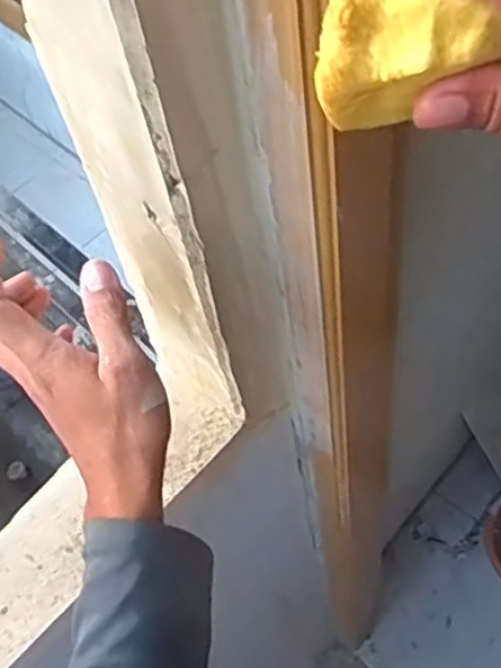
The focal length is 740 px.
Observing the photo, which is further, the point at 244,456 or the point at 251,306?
the point at 244,456

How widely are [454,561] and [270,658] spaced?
0.43 m

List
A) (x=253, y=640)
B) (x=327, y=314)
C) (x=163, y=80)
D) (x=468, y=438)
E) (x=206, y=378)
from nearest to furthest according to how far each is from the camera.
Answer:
(x=163, y=80) → (x=327, y=314) → (x=206, y=378) → (x=253, y=640) → (x=468, y=438)

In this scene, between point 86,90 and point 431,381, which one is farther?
point 431,381

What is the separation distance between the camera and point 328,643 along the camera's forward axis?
1.47 m

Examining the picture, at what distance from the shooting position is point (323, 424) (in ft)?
2.29

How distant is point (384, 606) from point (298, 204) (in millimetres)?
1238

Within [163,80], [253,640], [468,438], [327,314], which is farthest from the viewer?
[468,438]

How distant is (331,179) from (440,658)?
127.9 cm

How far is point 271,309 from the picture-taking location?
1.913ft

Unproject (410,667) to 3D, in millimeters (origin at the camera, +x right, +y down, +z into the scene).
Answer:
(314, 658, 1424)

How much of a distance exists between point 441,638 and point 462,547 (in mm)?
196

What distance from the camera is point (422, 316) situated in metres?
1.57

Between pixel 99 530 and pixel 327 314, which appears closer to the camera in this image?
pixel 99 530

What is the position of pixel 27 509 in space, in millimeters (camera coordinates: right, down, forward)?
(-191, 151, 642)

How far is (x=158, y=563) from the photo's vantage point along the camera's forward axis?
1.351 ft

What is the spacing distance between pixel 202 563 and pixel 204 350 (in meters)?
0.20

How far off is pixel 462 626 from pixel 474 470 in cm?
33.4

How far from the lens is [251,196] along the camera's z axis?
49.0cm

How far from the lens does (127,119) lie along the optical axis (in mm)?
417

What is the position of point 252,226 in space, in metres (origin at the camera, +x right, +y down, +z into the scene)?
(0.002, -0.074, 0.510)

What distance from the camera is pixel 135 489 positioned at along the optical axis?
0.41 m

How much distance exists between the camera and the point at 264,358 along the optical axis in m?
0.63
